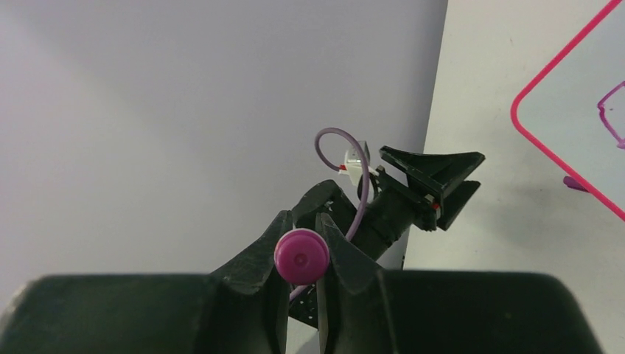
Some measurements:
Input: If you use the magenta-capped marker at pixel (302, 252) as a reference, is the board at pixel (567, 112) on the left or the right in the photo?
Output: Right.
Input: Using the magenta-capped marker at pixel (302, 252) as the origin, is the board at pixel (567, 112) up or down along the image's vertical axis?
Output: Up.
Input: Is the magenta-capped marker at pixel (302, 252) at a larger or smaller distance from the camera than the board at pixel (567, 112)? Say farther or closer.
Output: Closer.
